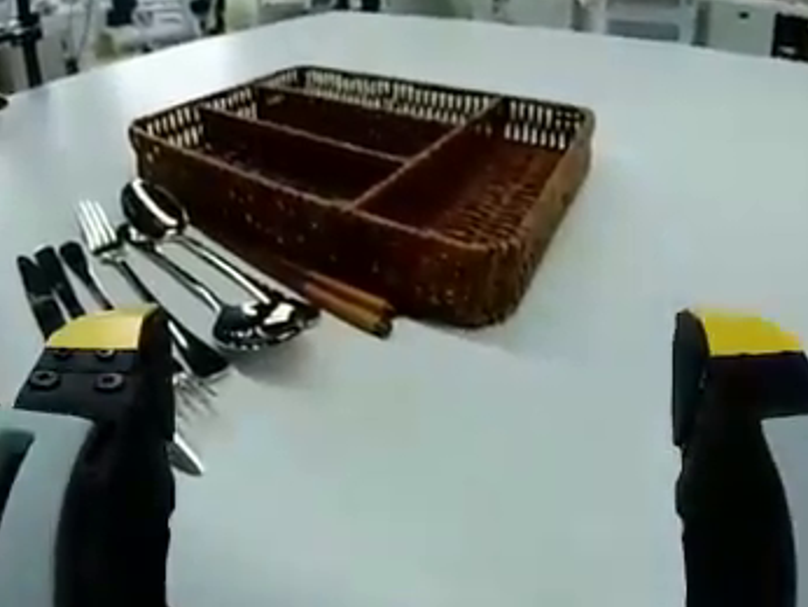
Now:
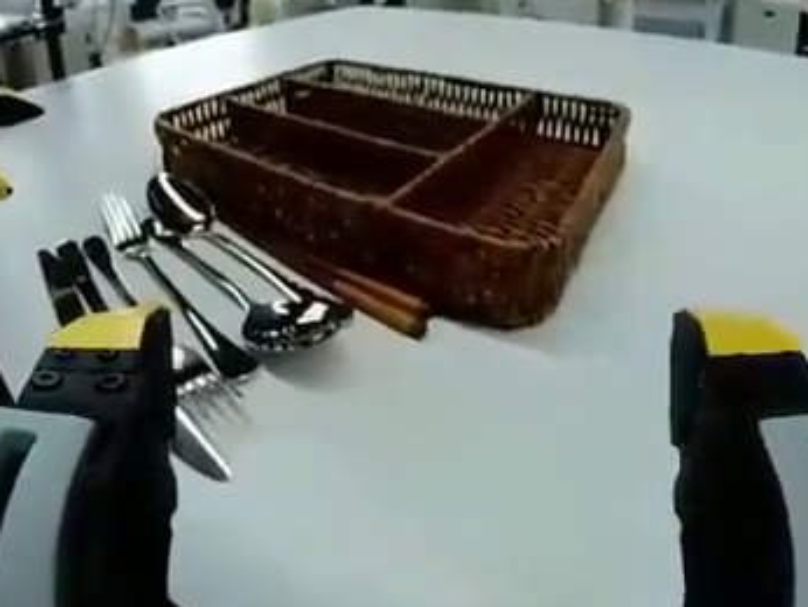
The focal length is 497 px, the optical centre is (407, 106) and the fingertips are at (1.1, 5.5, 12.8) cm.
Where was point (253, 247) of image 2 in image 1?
[225, 250]
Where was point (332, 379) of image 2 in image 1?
[301, 377]
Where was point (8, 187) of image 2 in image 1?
out of view
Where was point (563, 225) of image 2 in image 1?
[523, 227]
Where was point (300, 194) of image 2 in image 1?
[269, 199]
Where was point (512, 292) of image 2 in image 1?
[473, 292]
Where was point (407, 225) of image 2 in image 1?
[371, 227]
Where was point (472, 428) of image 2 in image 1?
[436, 424]
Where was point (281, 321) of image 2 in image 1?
[249, 321]
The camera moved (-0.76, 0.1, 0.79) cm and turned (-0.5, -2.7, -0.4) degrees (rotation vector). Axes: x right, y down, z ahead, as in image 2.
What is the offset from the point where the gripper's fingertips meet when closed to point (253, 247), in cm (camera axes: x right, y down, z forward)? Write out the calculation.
Match in image 1: (225, 250)
Lens distortion: too large to triangulate
Estimated depth ≈ 31.3 cm
Right of the camera ≈ -10.3 cm
Down from the camera ≈ 9.5 cm
From the fingertips = (right, down, depth) - fingertips = (-10.3, 9.5, 31.3) - (1.1, 5.5, 12.8) = (-11.4, 4.0, 18.5) cm
Would the fingertips close on that exact spot? no
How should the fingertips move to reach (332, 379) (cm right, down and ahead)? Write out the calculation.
Match in image 1: (301, 377)
Lens distortion: too large to triangulate
Estimated depth ≈ 20.8 cm
Right of the camera ≈ -3.6 cm
Down from the camera ≈ 13.0 cm
From the fingertips = (right, down, depth) - fingertips = (-3.6, 13.0, 20.8) - (1.1, 5.5, 12.8) = (-4.7, 7.5, 8.0) cm
Would the fingertips close on that exact spot? no
